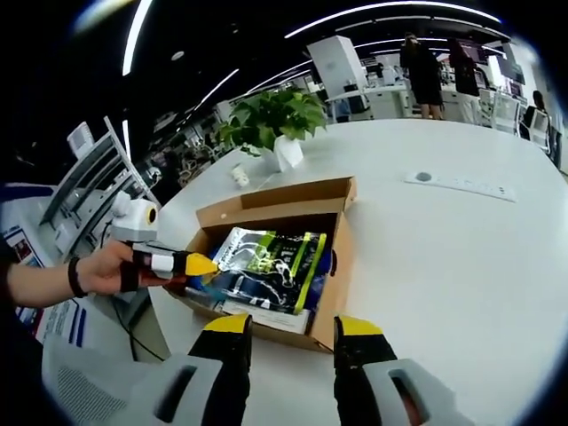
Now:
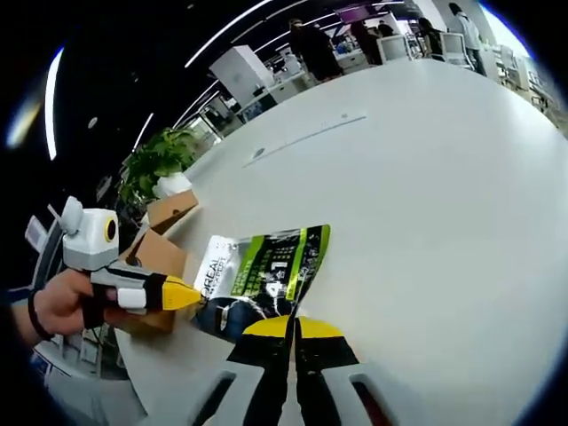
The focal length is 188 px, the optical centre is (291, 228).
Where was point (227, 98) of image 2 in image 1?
[316, 82]
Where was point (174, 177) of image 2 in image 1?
[292, 143]
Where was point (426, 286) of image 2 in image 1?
out of view
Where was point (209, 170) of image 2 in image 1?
[333, 155]
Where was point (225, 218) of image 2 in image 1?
[414, 239]
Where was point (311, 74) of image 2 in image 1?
[411, 92]
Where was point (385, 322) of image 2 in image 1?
out of view
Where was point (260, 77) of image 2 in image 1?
[355, 74]
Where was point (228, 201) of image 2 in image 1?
[406, 216]
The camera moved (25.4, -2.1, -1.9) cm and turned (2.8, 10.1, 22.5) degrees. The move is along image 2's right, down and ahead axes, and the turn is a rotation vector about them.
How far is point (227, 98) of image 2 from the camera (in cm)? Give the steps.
Match in image 1: (316, 82)
Lens distortion: too large to triangulate
Depth ≈ 446.8 cm
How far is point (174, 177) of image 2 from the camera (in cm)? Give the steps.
Match in image 1: (292, 143)
Lens distortion: too large to triangulate
Depth ≈ 61.6 cm
